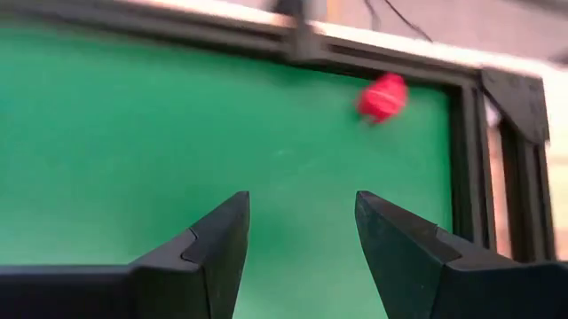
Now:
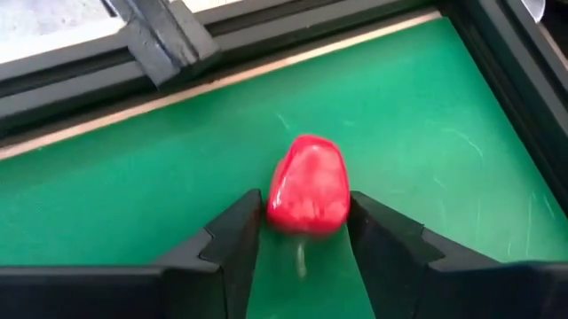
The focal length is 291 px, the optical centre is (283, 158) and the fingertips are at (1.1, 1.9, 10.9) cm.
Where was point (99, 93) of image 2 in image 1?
[254, 49]
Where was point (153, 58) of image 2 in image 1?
[290, 46]
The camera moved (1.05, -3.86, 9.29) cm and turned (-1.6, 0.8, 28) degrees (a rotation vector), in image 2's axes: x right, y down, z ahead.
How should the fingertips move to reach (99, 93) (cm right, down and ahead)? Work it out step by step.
In image 1: (254, 49)
Lens distortion: small
Corrected for the turn = (254, 49) rotated by (1.6, -0.8, -28) degrees = (199, 67)
Shift in x = 199 - 99 = 100 px
Pixels from centre = 199 - 283 = -84 px
Depth = (focal length * move right - pixels from centre * move ahead) / shift = (291 * 1.05 - (-84) * 9.29) / 100 = (305.55 - (-780.36)) / 100 = 1085.91 / 100 = 10.9 cm
Right of the camera = (x - centre x) * depth / focal length = (99 - 283) * 10.9 / 291 = -6.9 cm
Down from the camera = (y - centre y) * depth / focal length = (93 - 158) * 10.9 / 291 = -2.4 cm
From the fingertips = (right, down, depth) - fingertips = (-6.9, -2.4, 10.9) - (1.1, 1.9, 10.9) = (-8.0, -4.3, 0.0) cm
Between the fingers? no
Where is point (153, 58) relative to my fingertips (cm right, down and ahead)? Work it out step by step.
In image 1: (290, 46)
Lens distortion: small
Corrected for the turn = (290, 46) rotated by (1.6, -0.8, -28) degrees = (230, 48)
Shift in x = 230 - 153 = 77 px
Pixels from centre = 230 - 283 = -53 px
Depth = (focal length * move right - pixels from centre * move ahead) / shift = (291 * 1.05 - (-53) * 9.29) / 77 = (305.55 - (-492.37)) / 77 = 797.92 / 77 = 10.4 cm
Right of the camera = (x - centre x) * depth / focal length = (153 - 283) * 10.4 / 291 = -4.6 cm
Down from the camera = (y - centre y) * depth / focal length = (58 - 158) * 10.4 / 291 = -3.6 cm
From the fingertips = (right, down, depth) - fingertips = (-4.6, -3.6, 10.4) - (1.1, 1.9, 10.9) = (-5.7, -5.5, -0.5) cm
Between the fingers? no
